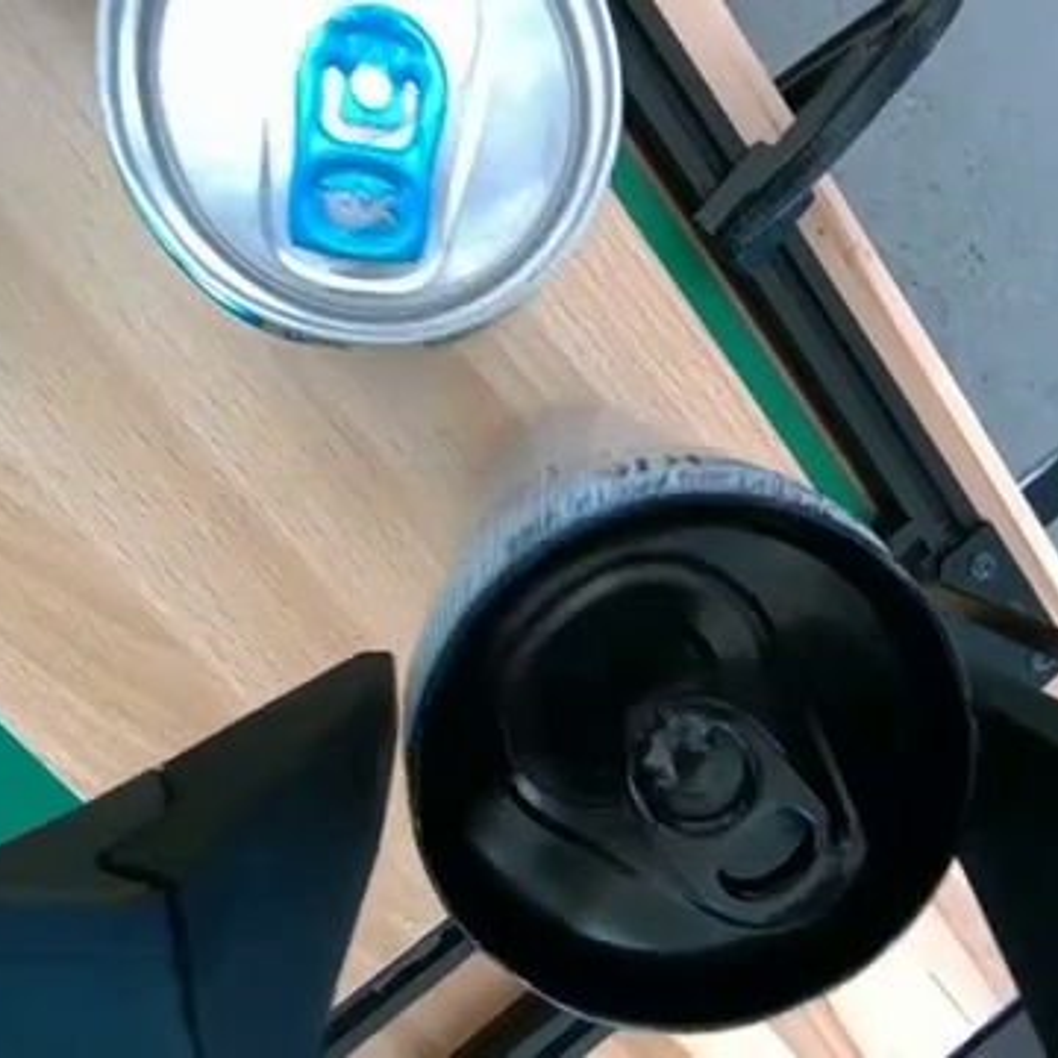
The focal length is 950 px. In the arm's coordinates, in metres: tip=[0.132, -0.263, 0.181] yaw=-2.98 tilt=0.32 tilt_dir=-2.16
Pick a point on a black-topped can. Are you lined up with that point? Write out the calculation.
Black-topped can: pixel (683, 750)
Going straight down, the gripper lands at: (667, 696)
Gap right in the image: about -0.006 m
Gap up in the image: about 0.002 m
Image right, in the arm's axes = (cos(yaw), sin(yaw)) = (cos(-2.98), sin(-2.98)) = (-0.987, -0.161)
Image up, in the arm's axes = (-sin(yaw), cos(yaw)) = (0.161, -0.987)
Move = gap right * image right + gap up * image up = -0.006 * (-0.987, -0.161) + 0.002 * (0.161, -0.987) = (0.006, -0.001) m
Goal = tip + move = (0.132, -0.263) + (0.006, -0.001) = (0.138, -0.264) m
Length of the move = sqrt(0.006^2 + (-0.001)^2) = 0.006 m
Lined up (within 0.02 m)? 0.006 < 0.02, so yes
